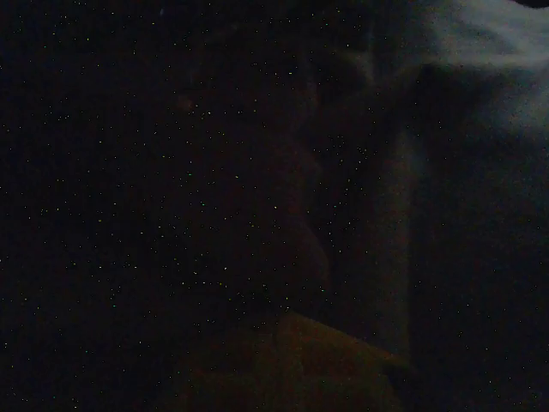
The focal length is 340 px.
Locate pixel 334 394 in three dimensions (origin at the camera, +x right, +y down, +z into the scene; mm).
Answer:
(11, 33, 59)

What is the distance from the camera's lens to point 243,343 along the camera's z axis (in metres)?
0.072

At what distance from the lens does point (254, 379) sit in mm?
60

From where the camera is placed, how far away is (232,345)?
0.072m

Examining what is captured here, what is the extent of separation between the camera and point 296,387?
57mm

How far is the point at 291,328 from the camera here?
7.8cm

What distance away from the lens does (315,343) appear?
0.073 metres

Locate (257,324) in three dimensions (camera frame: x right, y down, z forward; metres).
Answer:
(-0.004, 0.029, 0.082)

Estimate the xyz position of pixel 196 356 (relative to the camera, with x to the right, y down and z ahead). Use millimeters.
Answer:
(-15, 30, 67)

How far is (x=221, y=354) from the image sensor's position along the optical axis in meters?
0.072

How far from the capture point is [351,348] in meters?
0.070

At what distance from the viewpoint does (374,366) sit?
0.063 meters
